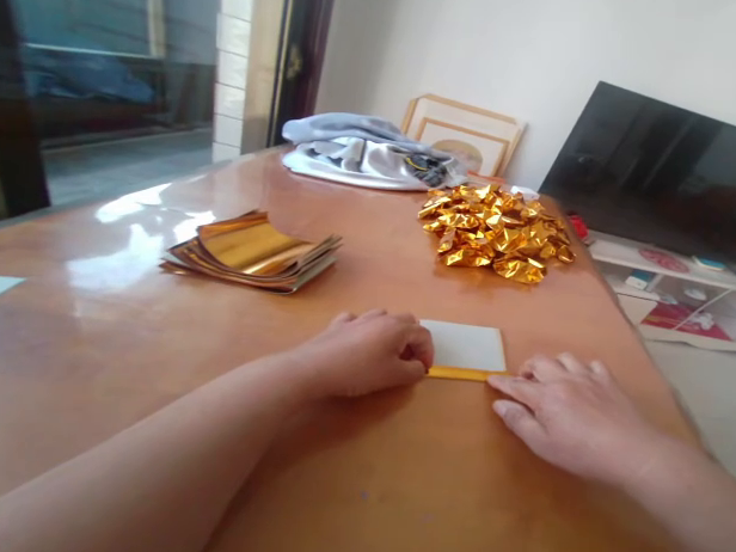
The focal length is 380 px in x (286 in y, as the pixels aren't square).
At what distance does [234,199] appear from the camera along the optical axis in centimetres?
183.6

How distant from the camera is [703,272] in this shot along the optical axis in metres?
1.359

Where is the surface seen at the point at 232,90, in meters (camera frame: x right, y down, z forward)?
(-0.441, -0.848, 1.447)

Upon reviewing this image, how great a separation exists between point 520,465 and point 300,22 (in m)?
1.540

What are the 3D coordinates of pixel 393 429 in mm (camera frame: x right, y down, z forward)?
(29, 174, 371)

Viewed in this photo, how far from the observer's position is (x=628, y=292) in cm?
136.8

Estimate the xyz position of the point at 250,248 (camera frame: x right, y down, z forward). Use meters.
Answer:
(-0.131, -0.048, 0.545)

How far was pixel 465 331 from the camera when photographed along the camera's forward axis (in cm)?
46.6

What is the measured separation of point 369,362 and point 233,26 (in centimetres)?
151.8

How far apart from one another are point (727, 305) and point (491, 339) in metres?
1.826

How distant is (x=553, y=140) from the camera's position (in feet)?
6.765

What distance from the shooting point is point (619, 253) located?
1404 millimetres

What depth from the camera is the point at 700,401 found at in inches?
58.47

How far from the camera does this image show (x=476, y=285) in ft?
1.986

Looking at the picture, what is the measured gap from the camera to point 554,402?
11.78 inches
